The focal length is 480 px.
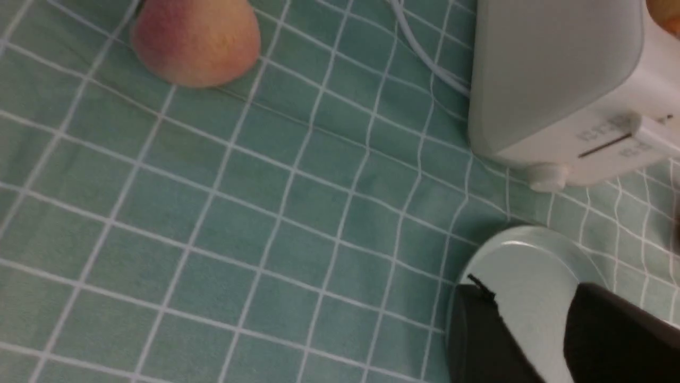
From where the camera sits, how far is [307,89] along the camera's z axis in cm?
37.7

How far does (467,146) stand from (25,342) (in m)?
0.349

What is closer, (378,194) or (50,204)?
(50,204)

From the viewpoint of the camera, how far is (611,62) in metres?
0.297

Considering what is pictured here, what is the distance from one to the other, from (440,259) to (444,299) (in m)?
0.032

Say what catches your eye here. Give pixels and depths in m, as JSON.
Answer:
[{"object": "plate", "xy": [531, 260], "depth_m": 0.436}]

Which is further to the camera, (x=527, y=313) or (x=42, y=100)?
(x=527, y=313)

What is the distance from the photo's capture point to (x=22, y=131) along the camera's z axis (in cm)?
27.6

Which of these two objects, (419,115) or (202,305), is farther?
(419,115)

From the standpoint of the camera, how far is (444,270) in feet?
1.299

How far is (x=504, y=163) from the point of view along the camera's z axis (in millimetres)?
399

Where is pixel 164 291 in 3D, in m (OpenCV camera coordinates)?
(-0.108, 0.057, 0.291)

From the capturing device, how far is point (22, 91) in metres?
0.281

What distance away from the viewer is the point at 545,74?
0.337 meters

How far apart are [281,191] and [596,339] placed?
26.2 cm

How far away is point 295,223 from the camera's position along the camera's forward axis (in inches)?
13.54

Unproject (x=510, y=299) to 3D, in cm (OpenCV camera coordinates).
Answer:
(14.3, 8.7, 41.2)

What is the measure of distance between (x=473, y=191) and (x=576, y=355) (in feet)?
1.076
